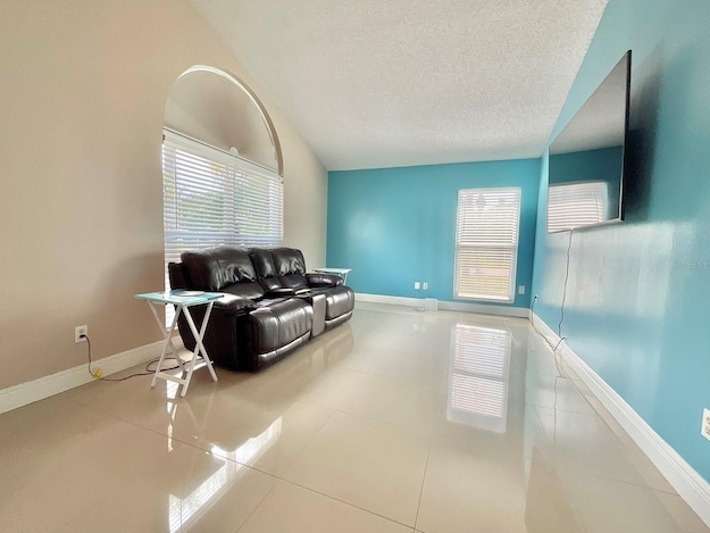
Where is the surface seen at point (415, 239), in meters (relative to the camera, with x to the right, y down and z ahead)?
(1.02, -0.47, 4.93)

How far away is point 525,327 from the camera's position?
383 centimetres

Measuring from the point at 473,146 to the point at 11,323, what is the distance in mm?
4890

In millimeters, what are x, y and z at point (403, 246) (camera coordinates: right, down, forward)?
(839, -359, 5007)

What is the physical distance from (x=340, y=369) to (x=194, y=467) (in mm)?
1225

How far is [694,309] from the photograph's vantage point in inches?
49.3

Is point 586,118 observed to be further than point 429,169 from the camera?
No

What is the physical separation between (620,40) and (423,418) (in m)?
2.82

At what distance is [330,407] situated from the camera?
1805mm

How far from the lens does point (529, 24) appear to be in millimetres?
2424

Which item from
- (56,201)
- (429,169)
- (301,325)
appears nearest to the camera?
(56,201)

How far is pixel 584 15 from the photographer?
232 cm

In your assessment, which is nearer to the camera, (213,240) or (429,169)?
(213,240)

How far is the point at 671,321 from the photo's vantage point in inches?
54.4

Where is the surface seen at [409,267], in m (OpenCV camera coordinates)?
(0.93, 0.01, 5.00)

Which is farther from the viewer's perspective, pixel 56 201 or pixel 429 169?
pixel 429 169

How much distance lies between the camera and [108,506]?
42.6 inches

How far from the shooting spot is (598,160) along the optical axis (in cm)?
194

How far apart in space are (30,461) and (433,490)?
5.85 ft

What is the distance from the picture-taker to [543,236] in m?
3.76

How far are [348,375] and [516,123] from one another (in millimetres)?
3557

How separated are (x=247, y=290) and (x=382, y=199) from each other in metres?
3.04

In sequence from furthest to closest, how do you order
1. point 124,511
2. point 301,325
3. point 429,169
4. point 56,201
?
1. point 429,169
2. point 301,325
3. point 56,201
4. point 124,511
